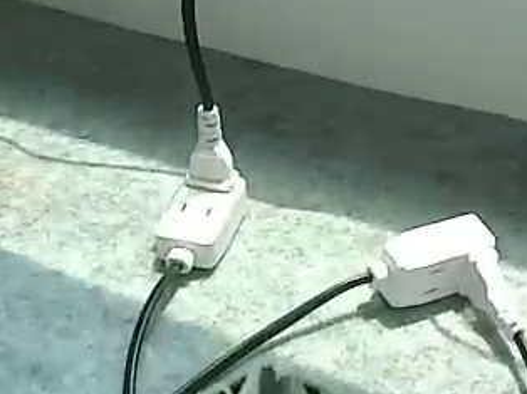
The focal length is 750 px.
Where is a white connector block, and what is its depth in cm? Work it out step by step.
Position in the image: (198, 223)
Endpoints: (171, 201), (233, 234)
Size in the image = √((233 − 171)² + (234 − 201)²) = 70 px
True size ≈ 3.2 cm
Depth = focal length × true size ÷ size in the image = 750 × 3.2 ÷ 70 = 34.3 cm
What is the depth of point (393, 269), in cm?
29.8
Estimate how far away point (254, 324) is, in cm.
29.7
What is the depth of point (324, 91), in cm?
41.9
